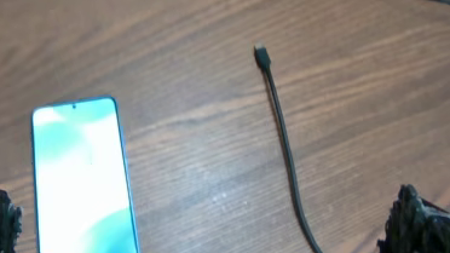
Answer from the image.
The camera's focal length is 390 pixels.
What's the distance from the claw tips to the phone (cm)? 25.2
